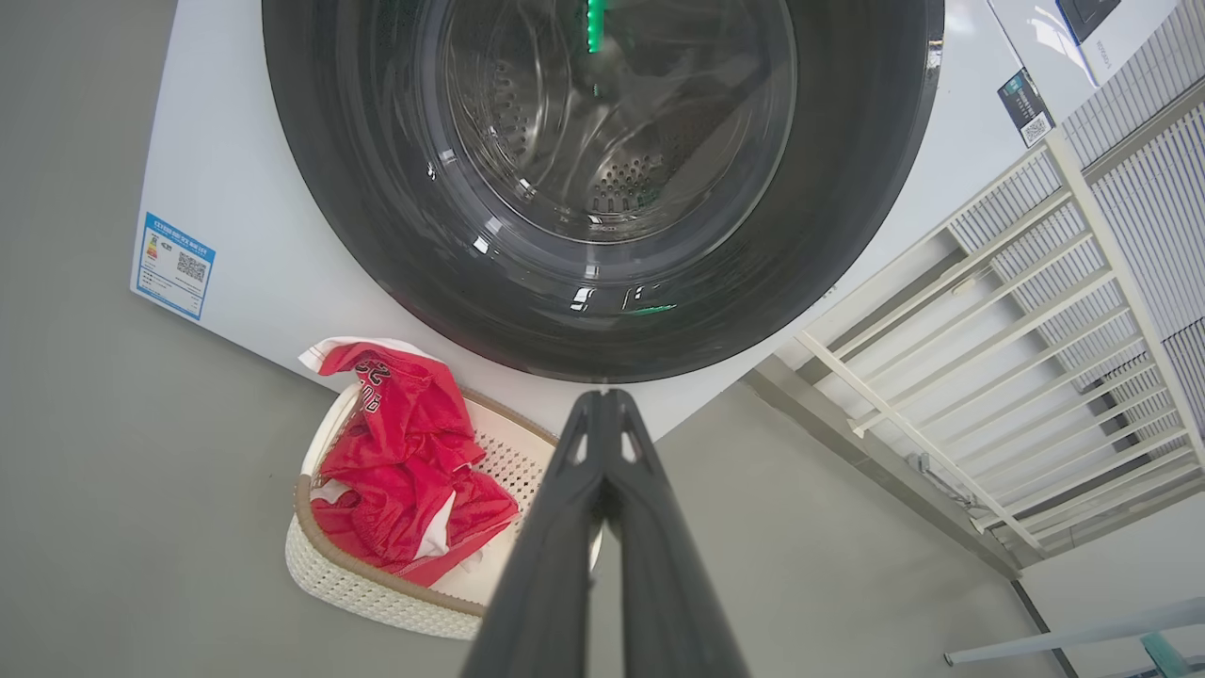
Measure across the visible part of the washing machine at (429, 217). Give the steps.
Actual span ~ 76.0 cm
Opposite edges: (137, 217), (943, 217)
Apparent span = 943 - 137 = 806 px
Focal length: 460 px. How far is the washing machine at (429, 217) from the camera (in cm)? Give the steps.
Depth = focal length * actual span / apparent span = 460 * 76.0 / 806 = 43.4 cm
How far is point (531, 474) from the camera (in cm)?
57.3
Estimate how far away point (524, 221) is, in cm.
44.8
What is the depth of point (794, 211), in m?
0.382
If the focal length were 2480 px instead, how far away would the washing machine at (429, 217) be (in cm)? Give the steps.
Depth = focal length * actual span / apparent span = 2480 * 76.0 / 806 = 233.8 cm
